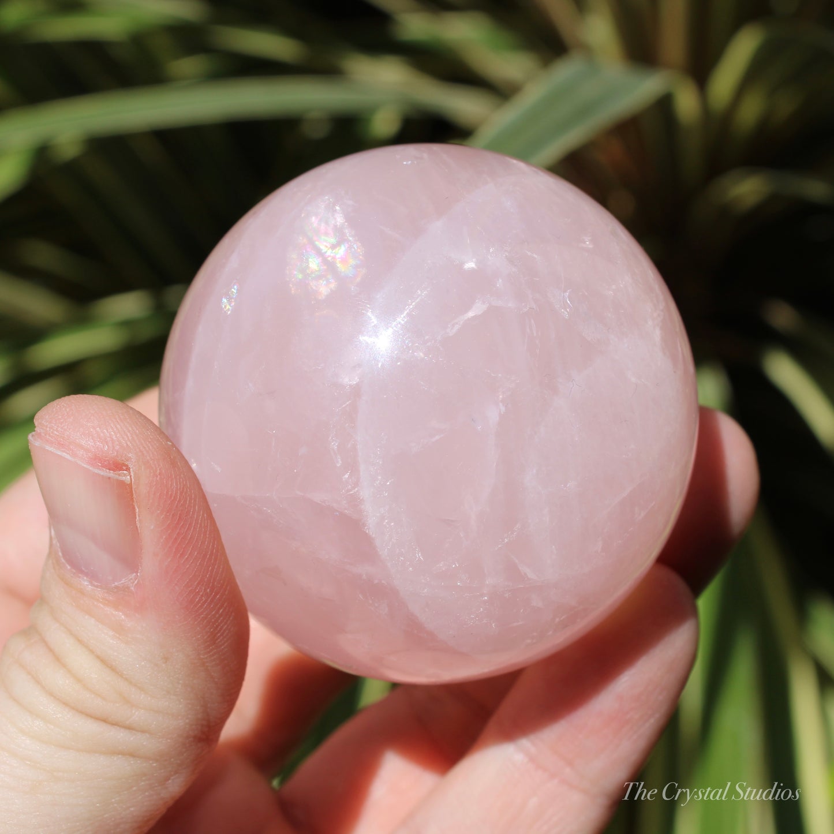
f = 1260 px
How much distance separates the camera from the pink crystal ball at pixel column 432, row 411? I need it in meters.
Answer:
0.141 meters
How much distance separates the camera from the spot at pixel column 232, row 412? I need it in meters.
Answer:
0.147 meters
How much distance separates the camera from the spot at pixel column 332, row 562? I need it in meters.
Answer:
0.146 meters
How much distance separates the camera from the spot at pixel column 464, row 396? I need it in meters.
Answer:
0.142 meters
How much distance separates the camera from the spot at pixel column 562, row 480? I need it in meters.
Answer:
0.145 meters
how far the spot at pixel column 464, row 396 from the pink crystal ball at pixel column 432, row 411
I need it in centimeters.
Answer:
0.4 centimeters
